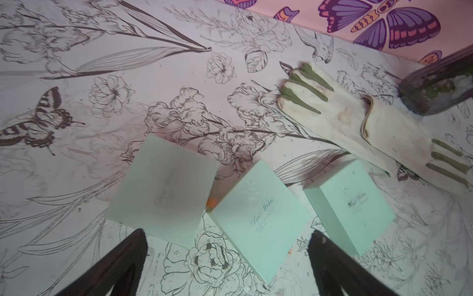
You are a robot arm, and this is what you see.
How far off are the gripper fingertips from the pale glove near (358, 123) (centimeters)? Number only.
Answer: 35.6
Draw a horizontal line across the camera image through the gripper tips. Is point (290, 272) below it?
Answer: yes
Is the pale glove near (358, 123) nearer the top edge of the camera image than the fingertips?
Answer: yes
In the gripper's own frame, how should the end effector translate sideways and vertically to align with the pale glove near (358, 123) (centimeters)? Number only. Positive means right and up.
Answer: [25.7, -2.2]
